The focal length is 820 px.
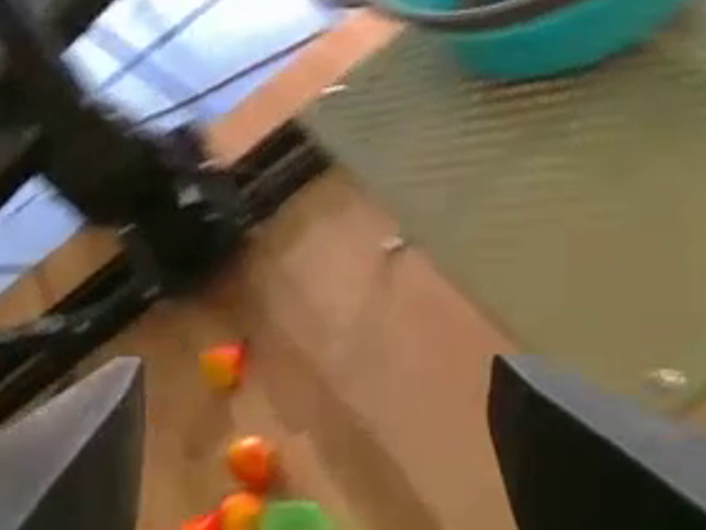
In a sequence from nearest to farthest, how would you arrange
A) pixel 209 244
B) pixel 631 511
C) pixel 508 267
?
pixel 631 511 < pixel 508 267 < pixel 209 244

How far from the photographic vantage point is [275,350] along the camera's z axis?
647 millimetres

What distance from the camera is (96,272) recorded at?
0.796m

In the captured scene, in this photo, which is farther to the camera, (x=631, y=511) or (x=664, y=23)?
(x=664, y=23)

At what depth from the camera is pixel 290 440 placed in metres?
0.589

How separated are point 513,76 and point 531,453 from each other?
0.390 meters

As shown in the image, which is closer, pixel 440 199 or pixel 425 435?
pixel 440 199

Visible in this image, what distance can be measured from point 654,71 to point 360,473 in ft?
1.000

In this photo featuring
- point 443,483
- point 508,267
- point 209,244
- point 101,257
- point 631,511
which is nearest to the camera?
point 631,511

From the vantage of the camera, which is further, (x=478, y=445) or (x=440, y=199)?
(x=478, y=445)

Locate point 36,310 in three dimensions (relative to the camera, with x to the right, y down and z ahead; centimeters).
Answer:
(-33.2, 4.8, 81.7)

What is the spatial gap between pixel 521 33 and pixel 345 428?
0.295 metres

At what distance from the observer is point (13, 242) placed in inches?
37.47

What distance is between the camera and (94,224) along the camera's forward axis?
691 mm

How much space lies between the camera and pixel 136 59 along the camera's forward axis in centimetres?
295.4

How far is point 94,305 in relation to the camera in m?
0.781

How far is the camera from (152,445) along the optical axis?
2.110 ft

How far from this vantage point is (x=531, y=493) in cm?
9.7

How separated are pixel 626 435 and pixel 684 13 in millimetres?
414

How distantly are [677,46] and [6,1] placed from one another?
466 millimetres

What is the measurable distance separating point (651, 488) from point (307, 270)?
24.20 inches

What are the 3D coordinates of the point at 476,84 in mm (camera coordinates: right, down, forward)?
(71, -106, 486)

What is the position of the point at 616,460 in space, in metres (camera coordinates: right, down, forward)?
(0.024, 0.018, 0.079)
